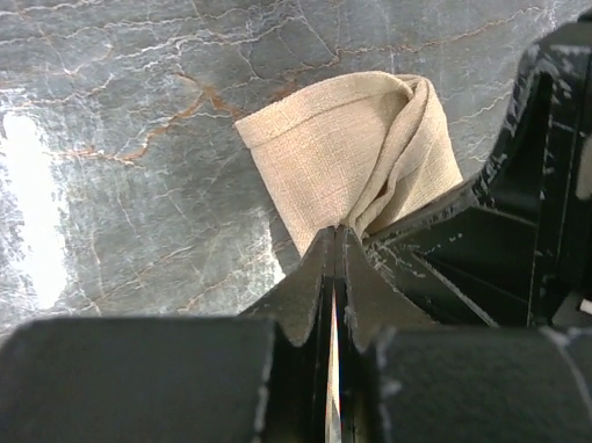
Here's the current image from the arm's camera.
Lateral offset, tool tip to the plain beige cloth napkin near (353,152) (cm)? Reply in plain English. 0.6 centimeters to the right, roughly.
The plain beige cloth napkin near (353,152) is how far from the camera (cm)? Reply in plain English. Approximately 15.8 centimeters.
